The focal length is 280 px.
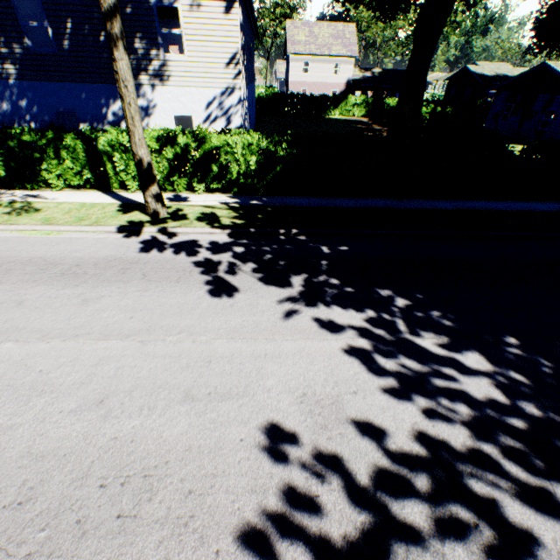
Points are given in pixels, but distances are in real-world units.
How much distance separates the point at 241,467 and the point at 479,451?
10.5 ft

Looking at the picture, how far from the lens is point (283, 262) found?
7496 mm

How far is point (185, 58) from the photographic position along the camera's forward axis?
444 inches

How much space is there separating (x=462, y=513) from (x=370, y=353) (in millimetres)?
2356

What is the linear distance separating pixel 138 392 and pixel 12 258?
5.95 metres

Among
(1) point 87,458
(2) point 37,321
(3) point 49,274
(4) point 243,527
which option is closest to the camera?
(4) point 243,527

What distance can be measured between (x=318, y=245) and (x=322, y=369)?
14.5 ft

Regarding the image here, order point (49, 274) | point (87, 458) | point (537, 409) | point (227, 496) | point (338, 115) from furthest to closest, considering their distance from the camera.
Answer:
point (338, 115) → point (49, 274) → point (537, 409) → point (87, 458) → point (227, 496)

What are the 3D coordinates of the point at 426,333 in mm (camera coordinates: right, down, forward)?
(2899, 1065, 5539)

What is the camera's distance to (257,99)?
35.7 metres

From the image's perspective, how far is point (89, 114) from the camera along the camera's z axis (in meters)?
12.3

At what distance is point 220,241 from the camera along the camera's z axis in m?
8.36

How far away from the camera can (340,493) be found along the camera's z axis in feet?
11.0

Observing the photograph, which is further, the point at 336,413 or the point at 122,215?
the point at 122,215

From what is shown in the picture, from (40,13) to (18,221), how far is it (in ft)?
42.5

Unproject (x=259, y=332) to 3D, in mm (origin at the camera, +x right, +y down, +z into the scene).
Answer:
(-398, 1009, 5426)

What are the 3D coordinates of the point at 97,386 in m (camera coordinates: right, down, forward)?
(-2.85, 1.66, 4.38)

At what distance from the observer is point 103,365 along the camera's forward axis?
4.69 m

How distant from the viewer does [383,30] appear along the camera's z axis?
7675 centimetres

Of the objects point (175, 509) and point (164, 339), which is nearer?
point (175, 509)

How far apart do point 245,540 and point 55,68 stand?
16512mm

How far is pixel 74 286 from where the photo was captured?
6348mm

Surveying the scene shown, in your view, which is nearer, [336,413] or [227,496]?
[227,496]
